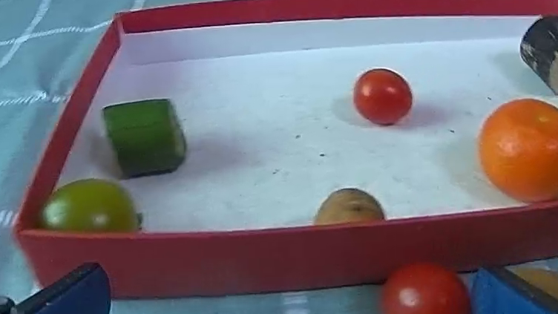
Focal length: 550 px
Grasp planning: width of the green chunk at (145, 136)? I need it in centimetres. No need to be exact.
~3 cm
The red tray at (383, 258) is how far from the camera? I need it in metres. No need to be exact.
~0.17 m
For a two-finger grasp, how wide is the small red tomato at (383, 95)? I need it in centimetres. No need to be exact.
~3 cm
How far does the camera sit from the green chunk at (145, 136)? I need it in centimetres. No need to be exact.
~22 cm
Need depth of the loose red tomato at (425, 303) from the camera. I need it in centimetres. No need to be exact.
~15 cm
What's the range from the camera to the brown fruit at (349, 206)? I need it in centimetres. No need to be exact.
~18 cm
